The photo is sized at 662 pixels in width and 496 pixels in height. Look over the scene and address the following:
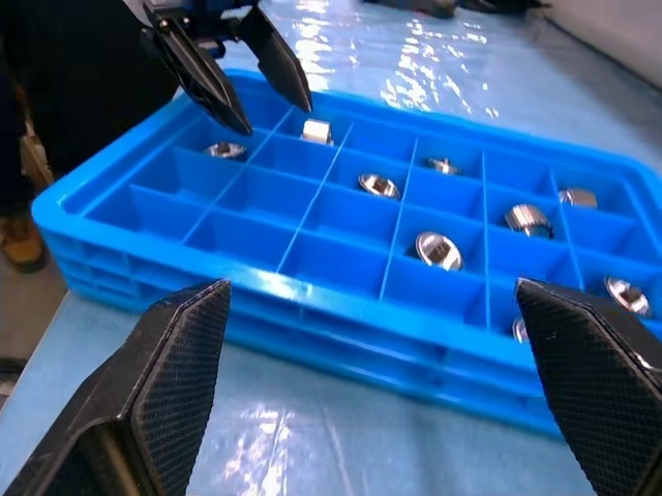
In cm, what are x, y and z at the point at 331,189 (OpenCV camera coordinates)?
(0.3, -3.8, 25.3)

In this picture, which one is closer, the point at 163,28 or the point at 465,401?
the point at 465,401

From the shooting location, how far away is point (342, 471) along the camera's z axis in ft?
0.554

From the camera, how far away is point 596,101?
54.3cm

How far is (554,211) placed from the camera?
10.60 inches

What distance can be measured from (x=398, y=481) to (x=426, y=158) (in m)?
0.228

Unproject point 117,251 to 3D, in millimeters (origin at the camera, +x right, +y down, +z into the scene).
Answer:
(-95, 1, 182)

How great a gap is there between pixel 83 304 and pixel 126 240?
61mm

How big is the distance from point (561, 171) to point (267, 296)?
246 mm

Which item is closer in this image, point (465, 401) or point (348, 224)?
point (465, 401)

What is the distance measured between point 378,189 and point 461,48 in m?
0.509

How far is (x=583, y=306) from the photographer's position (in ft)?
0.253

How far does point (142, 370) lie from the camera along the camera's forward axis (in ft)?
0.205

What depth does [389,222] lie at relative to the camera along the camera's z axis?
0.257 metres

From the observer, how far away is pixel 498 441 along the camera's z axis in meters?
0.183

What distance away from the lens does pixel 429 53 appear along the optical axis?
609mm

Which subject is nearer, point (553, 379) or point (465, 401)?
point (553, 379)

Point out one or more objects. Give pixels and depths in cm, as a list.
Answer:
- blue tray (311, 218): 24.7 cm
